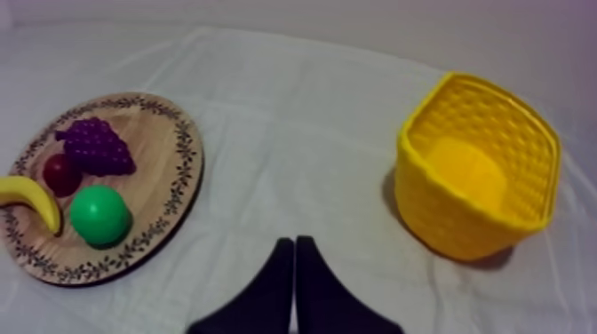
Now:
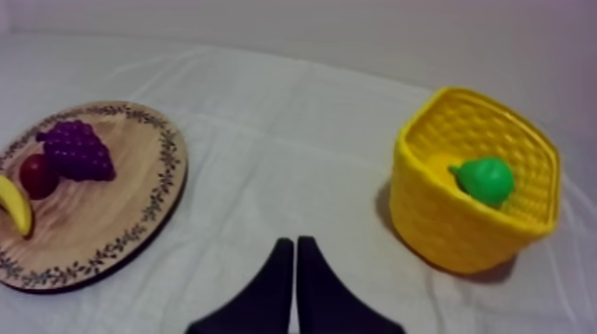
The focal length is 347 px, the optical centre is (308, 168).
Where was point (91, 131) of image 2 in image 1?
[108, 128]
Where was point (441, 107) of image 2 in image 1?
[445, 93]
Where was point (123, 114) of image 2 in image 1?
[138, 105]
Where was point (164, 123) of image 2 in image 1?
[178, 114]
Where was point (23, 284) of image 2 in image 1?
[59, 280]
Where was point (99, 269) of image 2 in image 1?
[129, 263]
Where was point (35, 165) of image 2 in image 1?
[58, 166]
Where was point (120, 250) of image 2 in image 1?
[146, 243]
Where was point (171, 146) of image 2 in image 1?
[187, 137]
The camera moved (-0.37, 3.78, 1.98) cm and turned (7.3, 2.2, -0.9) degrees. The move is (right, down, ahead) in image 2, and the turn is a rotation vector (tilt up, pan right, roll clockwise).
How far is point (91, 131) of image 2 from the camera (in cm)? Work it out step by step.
In image 1: (108, 128)
Lens distortion: too large to triangulate
Estimated depth ≈ 34.5 cm
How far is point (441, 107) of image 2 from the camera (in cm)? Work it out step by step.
In image 1: (445, 93)
Lens distortion: too large to triangulate
Estimated depth ≈ 39.5 cm
